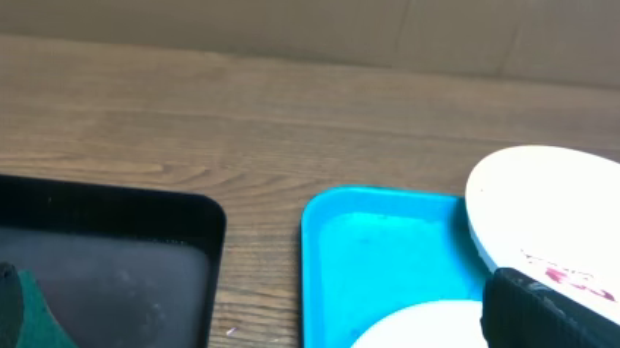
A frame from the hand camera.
Q: To bring the white plate at column 603, row 224 to the tray at column 369, row 266, should the robot move it toward the left or the right side of the image?
A: Left.
Q: Compared with the white plate at column 603, row 224, is the sponge at column 54, row 347 farther from the camera or closer to it?
A: Closer.
Q: Reply with right or left: which side of the white plate at column 603, row 224 is the sponge at column 54, row 347 on in the image?
A: Left.
Q: Quick question: up or down in the image to get the gripper closer to the sponge at column 54, row 347?
A: Down.
Q: Which direction in the image, down or up, should the white plate at column 603, row 224 be moved toward the sponge at column 54, row 347?
A: Down.
